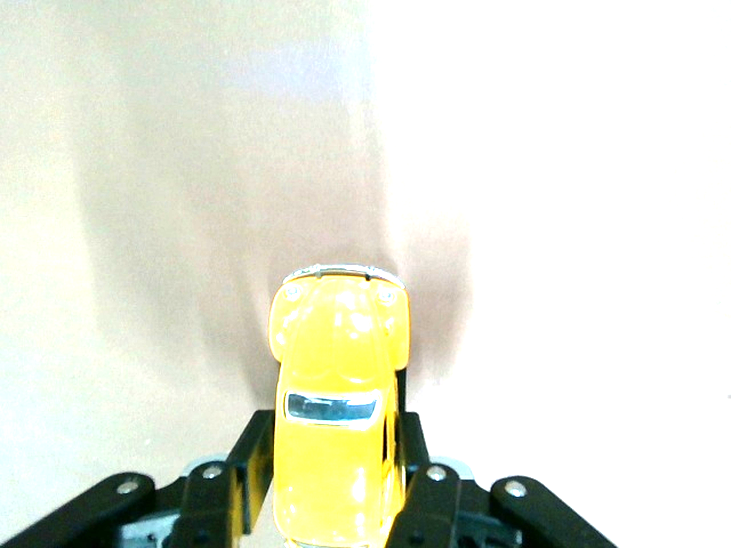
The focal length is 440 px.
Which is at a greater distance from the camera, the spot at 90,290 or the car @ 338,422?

The spot at 90,290 is farther.

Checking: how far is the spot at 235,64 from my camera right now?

Around 15.3 centimeters.

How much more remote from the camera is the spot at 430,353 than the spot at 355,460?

The spot at 430,353 sits 3.1 centimeters further back.

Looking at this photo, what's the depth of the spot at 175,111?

I'd say 15.7 centimeters.

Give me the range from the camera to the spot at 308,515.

Depth: 13.5 centimeters.

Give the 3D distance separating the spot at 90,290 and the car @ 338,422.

11.3 centimeters

